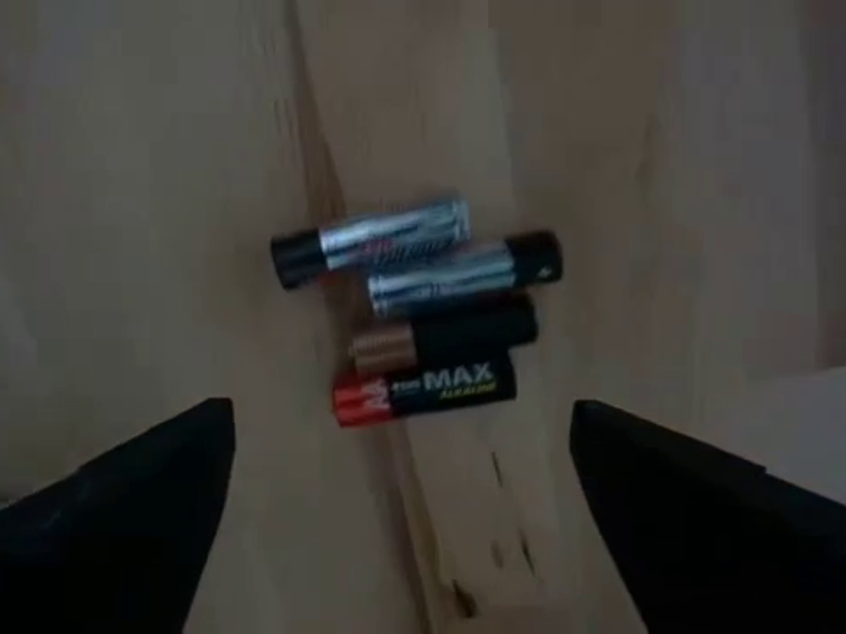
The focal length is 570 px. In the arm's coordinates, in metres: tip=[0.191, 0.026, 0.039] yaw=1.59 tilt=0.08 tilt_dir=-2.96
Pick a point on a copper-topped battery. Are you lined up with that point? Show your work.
Copper-topped battery: pixel (490, 326)
Spot straight below the gripper: (393, 347)
Offset right in the image ~ 0.025 m
Offset up in the image ~ 0.006 m
Image right, in the arm's axes = (cos(yaw), sin(yaw)) = (cos(1.59), sin(1.59)) = (-0.019, 1.000)
Image up, in the arm's axes = (-sin(yaw), cos(yaw)) = (-1.000, -0.019)
Move = offset right * image right + offset up * image up = 0.025 * (-0.019, 1.000) + 0.006 * (-1.000, -0.019) = (-0.006, 0.025) m
Target = tip + move = (0.191, 0.026) + (-0.006, 0.025) = (0.185, 0.051) m
Length of the move = sqrt((-0.006)**2 + 0.025**2) = 0.026 m
Lined up (within 0.02 m)? 0.026 >= 0.02, so no
